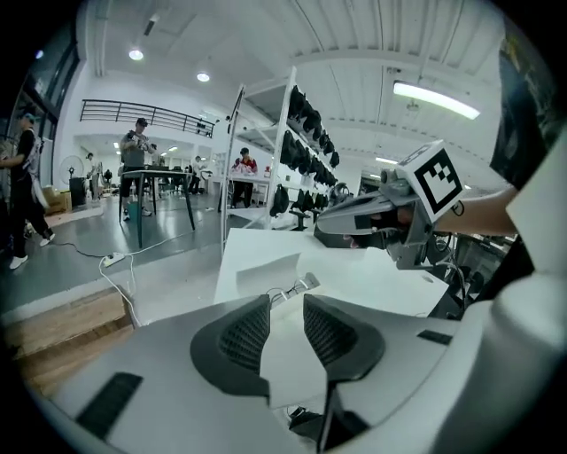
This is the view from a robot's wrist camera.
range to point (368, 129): 2.458 metres.
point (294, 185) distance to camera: 1.280 metres.
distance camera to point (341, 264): 0.434 metres.
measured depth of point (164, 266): 0.938 metres.
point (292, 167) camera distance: 1.121 metres.
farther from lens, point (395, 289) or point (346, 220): Point (395, 289).
